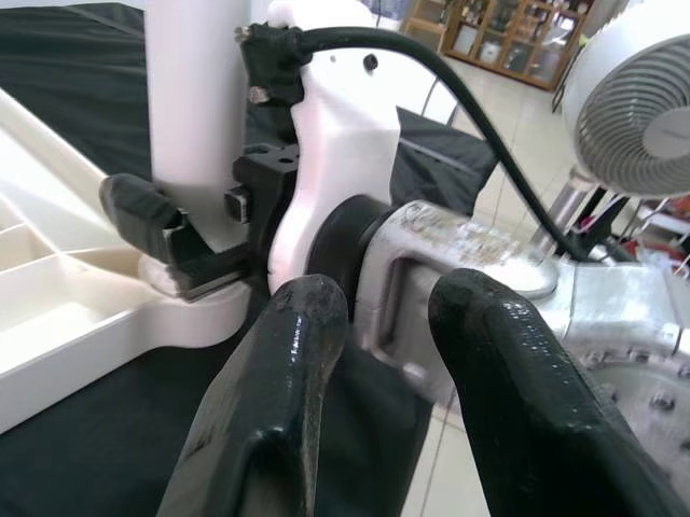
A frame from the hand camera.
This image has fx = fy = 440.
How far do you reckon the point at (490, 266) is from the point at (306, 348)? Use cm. 8.5 cm
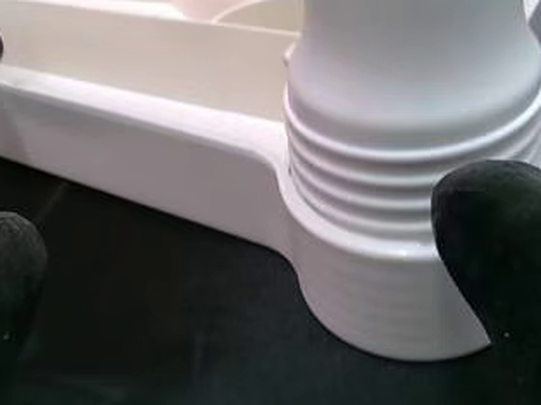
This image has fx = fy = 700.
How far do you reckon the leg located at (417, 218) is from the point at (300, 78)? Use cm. 3.2 cm
